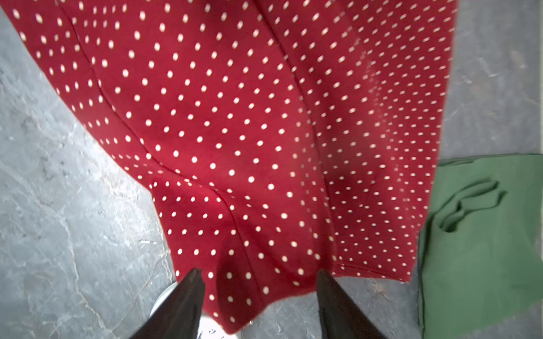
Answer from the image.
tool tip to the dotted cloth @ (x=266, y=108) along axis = 82 millimeters.
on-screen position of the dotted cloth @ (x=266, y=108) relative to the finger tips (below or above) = Above.
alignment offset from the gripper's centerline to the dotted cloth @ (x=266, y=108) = Right: 3 millimeters / up: 63 millimeters.
